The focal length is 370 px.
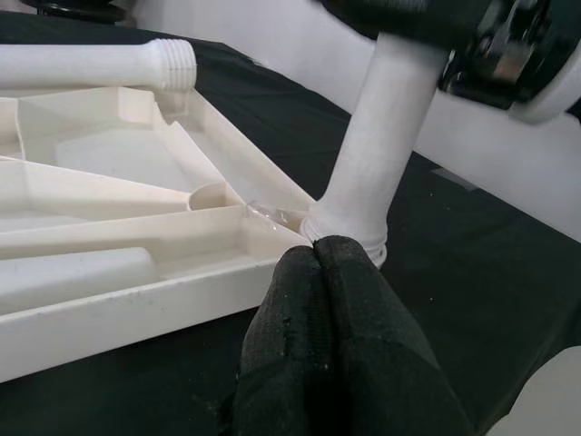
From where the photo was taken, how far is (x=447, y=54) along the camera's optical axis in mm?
170

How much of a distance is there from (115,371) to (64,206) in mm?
130

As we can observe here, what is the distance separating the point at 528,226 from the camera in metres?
0.452

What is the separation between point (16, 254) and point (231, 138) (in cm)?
22.7

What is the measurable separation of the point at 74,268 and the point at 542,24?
0.768 ft

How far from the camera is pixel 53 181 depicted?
24.2cm

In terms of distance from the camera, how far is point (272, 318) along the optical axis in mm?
67

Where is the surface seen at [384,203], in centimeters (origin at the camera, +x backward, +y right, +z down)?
(-21.9, 5.2, -1.0)

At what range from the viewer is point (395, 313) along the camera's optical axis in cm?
6.6

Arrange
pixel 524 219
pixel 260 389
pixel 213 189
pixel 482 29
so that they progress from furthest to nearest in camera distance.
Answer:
pixel 524 219
pixel 213 189
pixel 482 29
pixel 260 389

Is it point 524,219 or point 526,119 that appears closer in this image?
point 526,119

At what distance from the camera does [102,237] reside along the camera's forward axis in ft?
0.686

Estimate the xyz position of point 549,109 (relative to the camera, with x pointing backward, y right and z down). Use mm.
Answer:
(-160, 109, -48)

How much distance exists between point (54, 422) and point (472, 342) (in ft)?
0.825

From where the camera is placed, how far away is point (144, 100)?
0.377 m

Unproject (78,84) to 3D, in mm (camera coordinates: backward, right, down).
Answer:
(-341, -203, -126)

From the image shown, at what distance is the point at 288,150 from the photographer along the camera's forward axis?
0.463 meters

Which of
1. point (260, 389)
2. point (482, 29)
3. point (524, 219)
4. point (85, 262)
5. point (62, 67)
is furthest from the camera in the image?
point (524, 219)

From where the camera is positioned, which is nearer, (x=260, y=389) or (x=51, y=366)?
(x=260, y=389)

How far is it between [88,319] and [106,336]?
0.62 inches

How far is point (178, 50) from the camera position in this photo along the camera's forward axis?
1.246ft

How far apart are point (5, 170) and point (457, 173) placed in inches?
19.97

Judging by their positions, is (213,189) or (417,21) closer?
(417,21)
